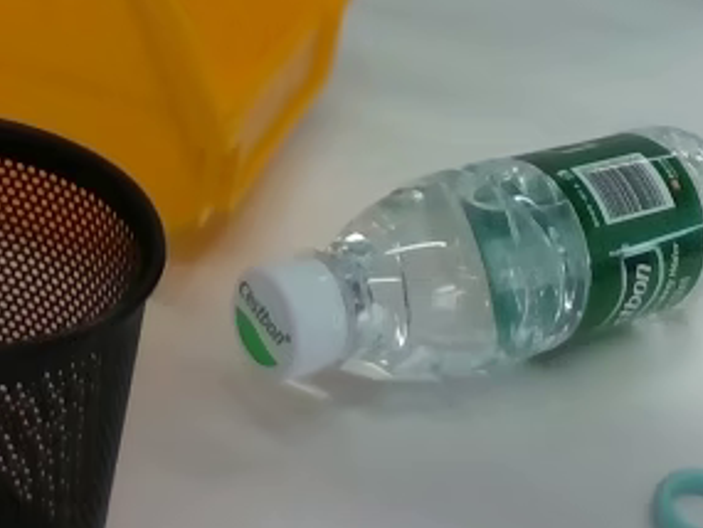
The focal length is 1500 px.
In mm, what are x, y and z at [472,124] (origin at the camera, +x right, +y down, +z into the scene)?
(47, -55, 585)

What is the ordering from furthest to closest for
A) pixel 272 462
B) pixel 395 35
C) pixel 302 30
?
1. pixel 395 35
2. pixel 302 30
3. pixel 272 462

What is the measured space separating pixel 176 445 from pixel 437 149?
203 millimetres

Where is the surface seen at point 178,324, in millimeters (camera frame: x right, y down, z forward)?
(-50, 17, 438)

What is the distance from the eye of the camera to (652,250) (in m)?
0.44

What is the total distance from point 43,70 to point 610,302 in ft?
0.58

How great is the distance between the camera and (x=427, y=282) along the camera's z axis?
40.9cm

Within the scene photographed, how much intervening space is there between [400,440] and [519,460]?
0.03 m

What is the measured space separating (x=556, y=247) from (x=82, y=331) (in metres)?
0.20

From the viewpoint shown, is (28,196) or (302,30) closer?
(28,196)

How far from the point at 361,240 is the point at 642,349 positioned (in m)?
0.12

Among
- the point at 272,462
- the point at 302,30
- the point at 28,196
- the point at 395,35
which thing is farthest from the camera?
the point at 395,35

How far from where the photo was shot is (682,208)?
0.45m

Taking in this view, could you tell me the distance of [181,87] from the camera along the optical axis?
1.343 ft

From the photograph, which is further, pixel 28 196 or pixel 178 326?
pixel 178 326

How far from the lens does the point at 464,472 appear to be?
409mm

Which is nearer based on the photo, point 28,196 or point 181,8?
point 28,196

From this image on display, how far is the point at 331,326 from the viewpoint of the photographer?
39.2cm

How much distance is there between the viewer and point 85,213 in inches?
12.12

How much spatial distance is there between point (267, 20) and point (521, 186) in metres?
0.14

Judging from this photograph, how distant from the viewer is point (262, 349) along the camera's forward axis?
0.40m

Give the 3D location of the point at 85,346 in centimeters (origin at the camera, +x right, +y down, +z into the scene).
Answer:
(-4.6, 1.4, 26.2)

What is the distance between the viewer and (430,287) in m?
0.41
